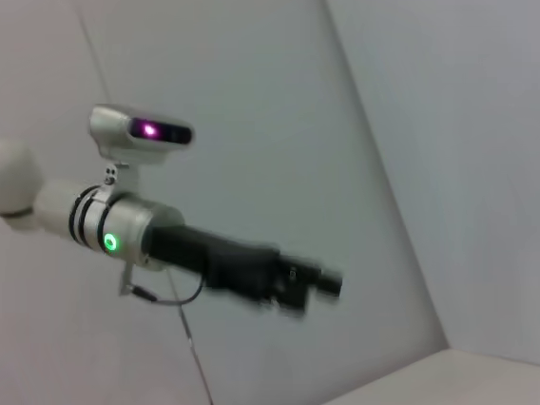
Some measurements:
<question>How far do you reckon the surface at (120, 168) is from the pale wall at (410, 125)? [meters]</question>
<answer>Somewhere around 0.472 m.</answer>
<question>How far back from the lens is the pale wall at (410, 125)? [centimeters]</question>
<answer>Maybe 85.3 cm.</answer>
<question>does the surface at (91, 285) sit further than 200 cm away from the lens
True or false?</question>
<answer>false</answer>
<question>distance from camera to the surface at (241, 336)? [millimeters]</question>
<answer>869 mm from the camera.</answer>
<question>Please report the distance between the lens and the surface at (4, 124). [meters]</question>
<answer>It's about 0.834 m away.</answer>
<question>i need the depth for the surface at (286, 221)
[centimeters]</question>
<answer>Estimated at 91.6 cm.</answer>
